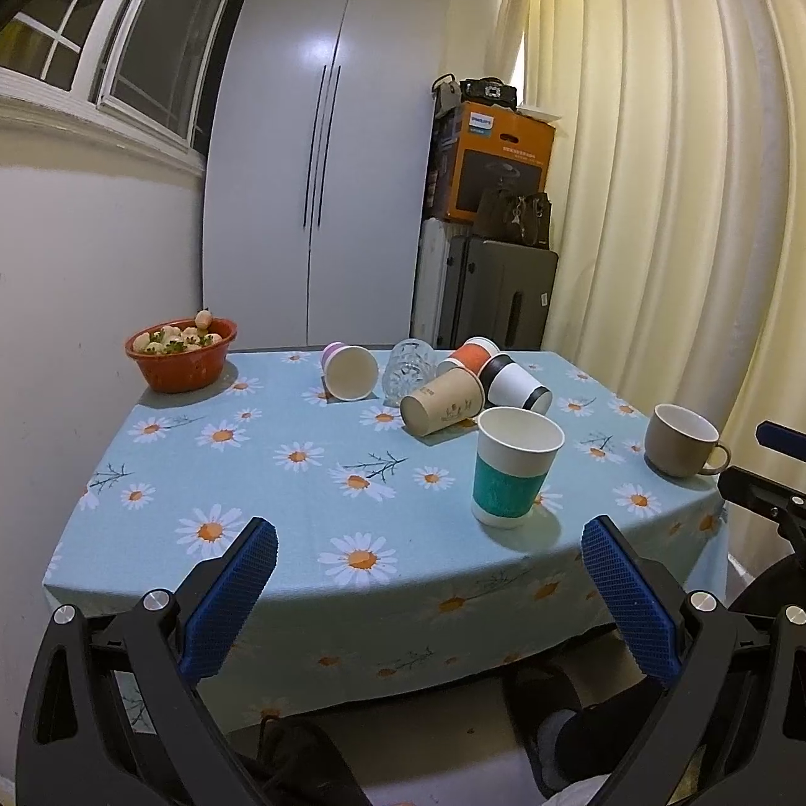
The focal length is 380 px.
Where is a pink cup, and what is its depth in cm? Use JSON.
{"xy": [348, 369], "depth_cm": 50.2}
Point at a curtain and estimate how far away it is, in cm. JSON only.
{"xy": [710, 205], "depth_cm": 73.6}
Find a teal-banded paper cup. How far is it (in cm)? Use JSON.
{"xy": [514, 468], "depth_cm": 29.4}
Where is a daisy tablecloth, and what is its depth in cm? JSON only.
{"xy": [281, 490], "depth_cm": 34.0}
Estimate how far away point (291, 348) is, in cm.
175.3
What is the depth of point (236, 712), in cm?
28.6
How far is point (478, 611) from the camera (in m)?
0.319
